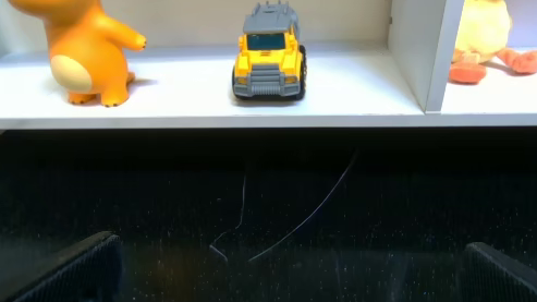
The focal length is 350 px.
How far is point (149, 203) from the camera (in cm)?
35.4
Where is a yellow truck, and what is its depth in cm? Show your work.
Pixel: (270, 70)
Edges: (269, 3), (269, 97)
Apparent span = 97 - 3 = 94 px
Real span ~ 8.1 cm
Depth = focal length * real span / apparent span = 350 * 8.1 / 94 = 30.2 cm
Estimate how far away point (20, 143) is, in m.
0.477
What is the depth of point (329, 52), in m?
0.418
